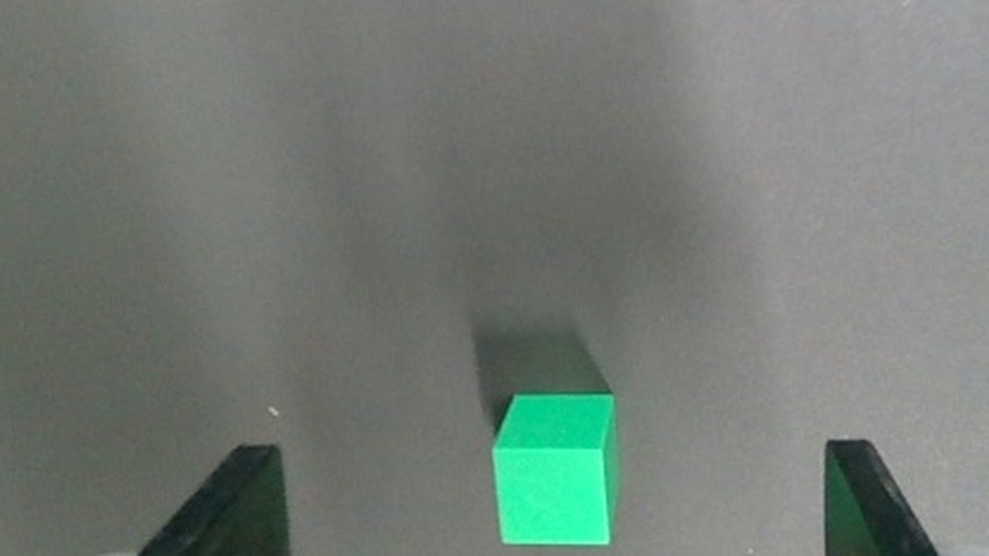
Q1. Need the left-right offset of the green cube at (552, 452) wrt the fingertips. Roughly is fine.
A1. 1 centimeter to the left

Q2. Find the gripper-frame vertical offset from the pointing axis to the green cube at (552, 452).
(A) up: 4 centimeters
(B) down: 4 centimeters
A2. B

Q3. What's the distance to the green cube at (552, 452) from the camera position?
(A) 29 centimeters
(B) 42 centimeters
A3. A

